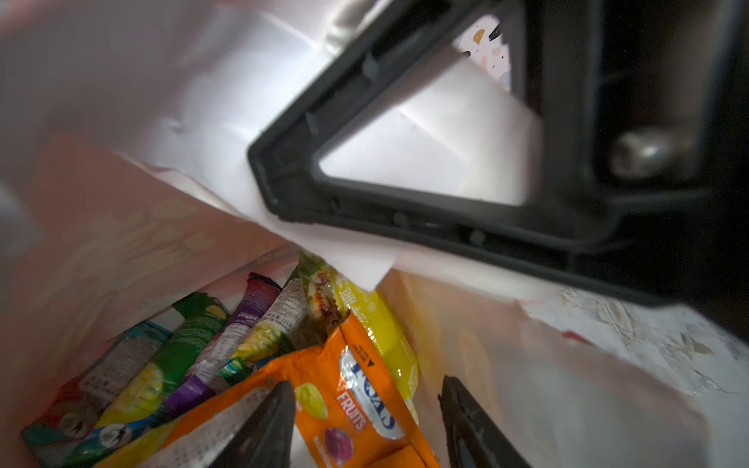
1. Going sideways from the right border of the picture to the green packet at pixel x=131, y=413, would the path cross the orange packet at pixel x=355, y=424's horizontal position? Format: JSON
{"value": "yes"}
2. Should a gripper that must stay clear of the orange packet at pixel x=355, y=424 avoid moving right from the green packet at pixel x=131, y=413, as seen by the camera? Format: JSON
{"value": "yes"}
